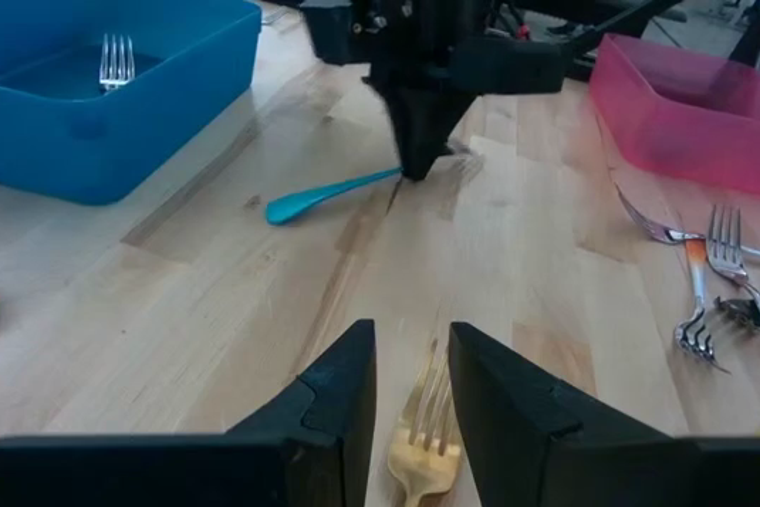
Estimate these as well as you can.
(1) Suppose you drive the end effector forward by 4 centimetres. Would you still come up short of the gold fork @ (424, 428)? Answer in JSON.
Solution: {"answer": true}
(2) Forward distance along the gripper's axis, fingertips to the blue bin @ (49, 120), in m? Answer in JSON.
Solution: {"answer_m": 0.139}
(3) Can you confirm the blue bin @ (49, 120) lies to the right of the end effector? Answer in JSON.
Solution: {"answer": false}
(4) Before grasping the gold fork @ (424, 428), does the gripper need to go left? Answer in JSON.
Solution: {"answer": false}
